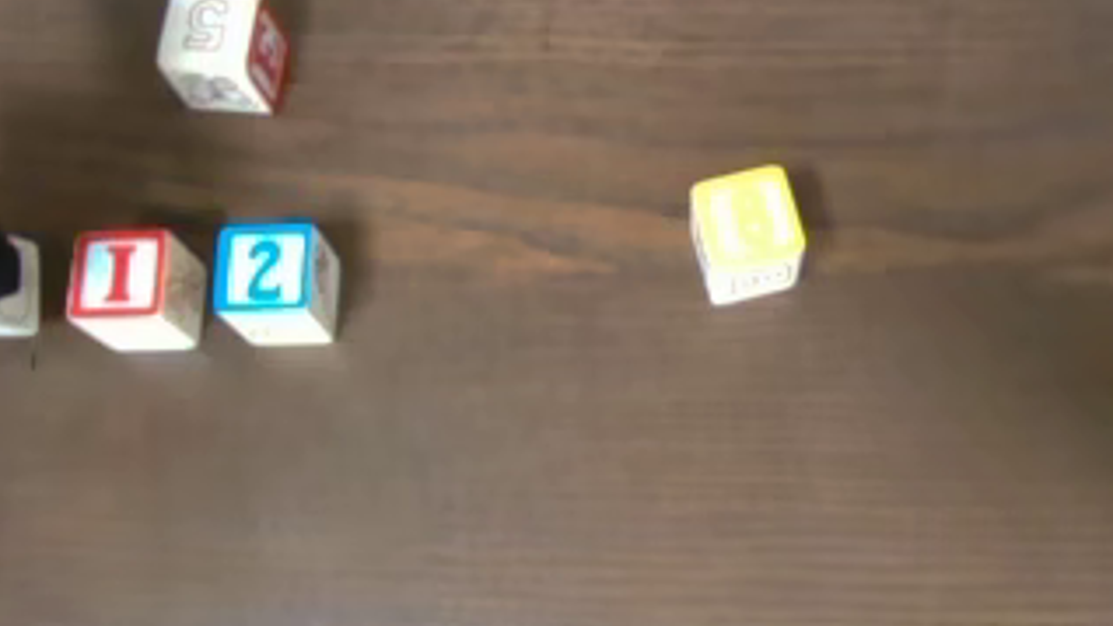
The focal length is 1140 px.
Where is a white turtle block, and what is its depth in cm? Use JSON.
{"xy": [138, 274], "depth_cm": 35.3}
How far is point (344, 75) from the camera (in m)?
0.401
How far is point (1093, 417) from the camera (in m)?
0.364
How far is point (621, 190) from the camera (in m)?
0.388
